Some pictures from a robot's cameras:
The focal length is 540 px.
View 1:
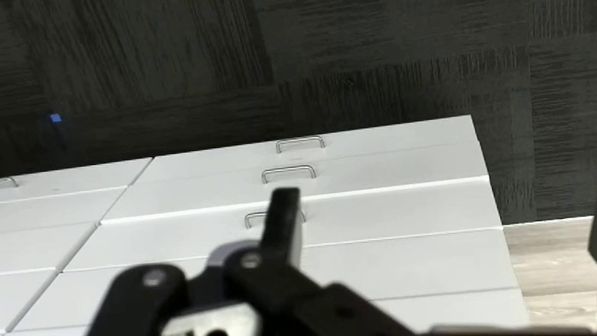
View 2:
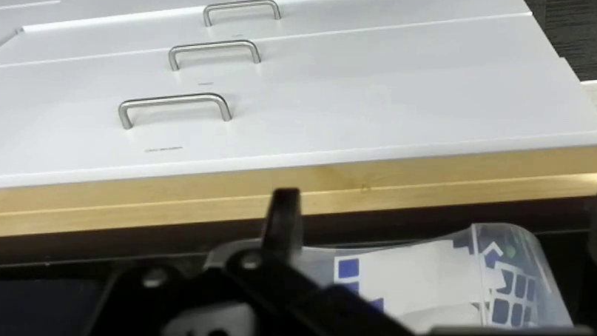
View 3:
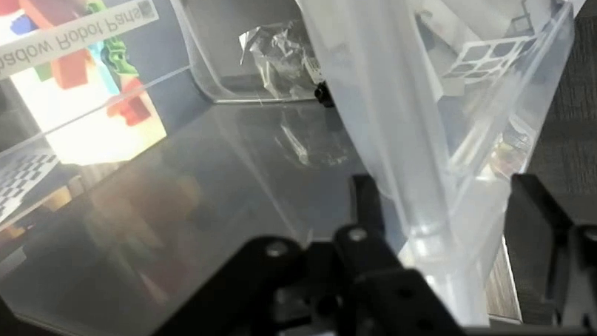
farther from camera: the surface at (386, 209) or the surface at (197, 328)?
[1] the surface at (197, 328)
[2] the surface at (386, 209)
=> [2] the surface at (386, 209)
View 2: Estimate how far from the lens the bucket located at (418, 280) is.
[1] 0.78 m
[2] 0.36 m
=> [2] 0.36 m
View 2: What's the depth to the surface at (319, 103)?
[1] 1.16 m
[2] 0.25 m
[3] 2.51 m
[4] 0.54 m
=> [4] 0.54 m
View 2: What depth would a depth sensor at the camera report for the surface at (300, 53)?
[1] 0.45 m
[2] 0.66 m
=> [2] 0.66 m
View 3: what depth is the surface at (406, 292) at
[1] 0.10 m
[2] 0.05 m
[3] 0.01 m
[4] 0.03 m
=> [1] 0.10 m
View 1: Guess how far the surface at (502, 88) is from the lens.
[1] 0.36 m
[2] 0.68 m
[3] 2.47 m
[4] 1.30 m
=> [4] 1.30 m
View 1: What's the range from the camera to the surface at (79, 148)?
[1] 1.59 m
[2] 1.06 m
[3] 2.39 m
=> [1] 1.59 m
